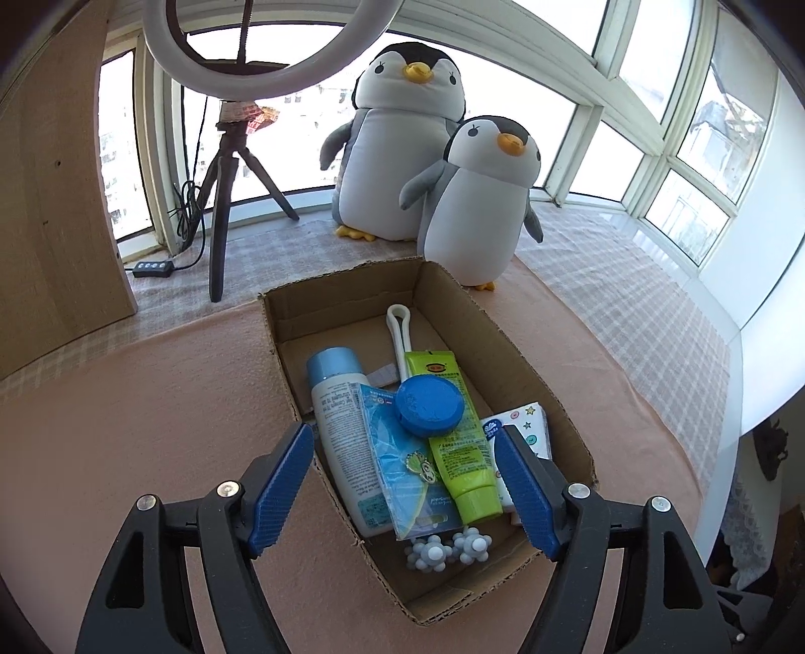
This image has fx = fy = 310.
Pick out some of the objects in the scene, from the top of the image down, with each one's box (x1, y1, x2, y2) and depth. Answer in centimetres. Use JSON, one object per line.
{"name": "penguin plush toy", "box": [320, 42, 465, 240], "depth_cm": 28.6}
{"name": "penguin plush toy", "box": [399, 115, 543, 290], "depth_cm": 29.1}
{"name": "black tripod", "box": [186, 120, 299, 302], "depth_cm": 24.6}
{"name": "cardboard box", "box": [261, 259, 596, 625], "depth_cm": 27.0}
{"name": "white plastic handle", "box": [386, 304, 412, 382], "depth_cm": 30.5}
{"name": "white bottle", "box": [307, 347, 393, 538], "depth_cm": 22.3}
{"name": "blue round lid", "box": [306, 347, 363, 389], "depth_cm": 23.0}
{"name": "green tube", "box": [405, 351, 503, 525], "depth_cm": 19.8}
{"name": "blue round lid", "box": [394, 374, 465, 438], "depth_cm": 21.2}
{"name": "blue plastic packet", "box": [359, 385, 462, 540], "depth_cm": 16.4}

